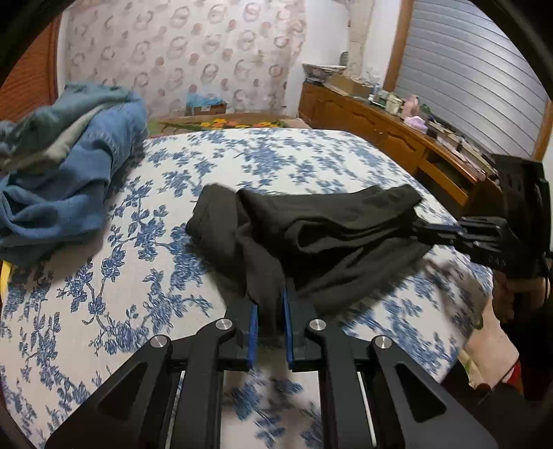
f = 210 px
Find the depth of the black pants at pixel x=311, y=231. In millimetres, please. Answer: 119
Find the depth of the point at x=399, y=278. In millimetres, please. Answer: 182
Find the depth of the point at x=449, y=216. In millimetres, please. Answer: 291
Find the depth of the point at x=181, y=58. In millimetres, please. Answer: 1265
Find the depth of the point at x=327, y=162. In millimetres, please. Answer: 321
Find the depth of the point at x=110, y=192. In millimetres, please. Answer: 202
